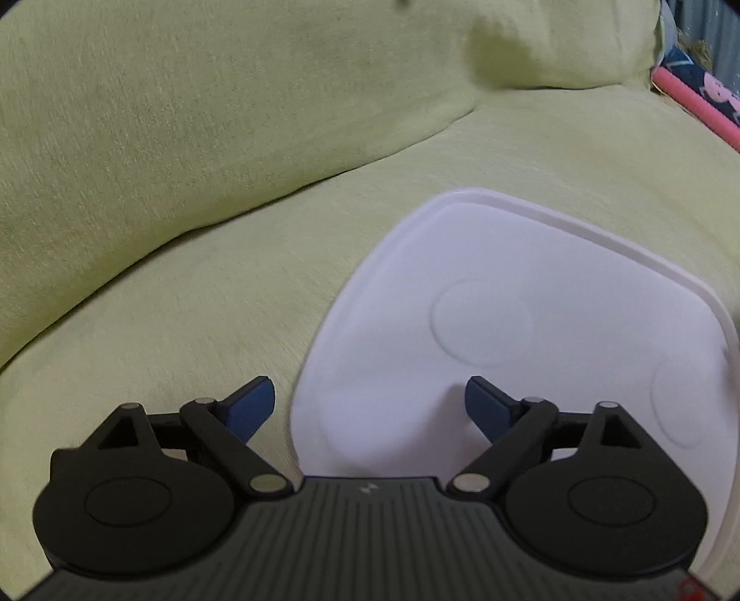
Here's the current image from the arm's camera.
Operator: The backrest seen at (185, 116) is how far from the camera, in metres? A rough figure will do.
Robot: 0.17 metres
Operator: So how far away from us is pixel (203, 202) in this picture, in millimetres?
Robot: 222 millimetres
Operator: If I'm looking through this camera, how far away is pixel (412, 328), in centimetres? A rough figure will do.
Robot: 18 centimetres
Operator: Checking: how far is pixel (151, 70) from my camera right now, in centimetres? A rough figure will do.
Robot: 14 centimetres
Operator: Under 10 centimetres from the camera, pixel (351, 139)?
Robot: No
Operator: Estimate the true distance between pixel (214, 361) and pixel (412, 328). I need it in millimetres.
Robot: 113 millimetres
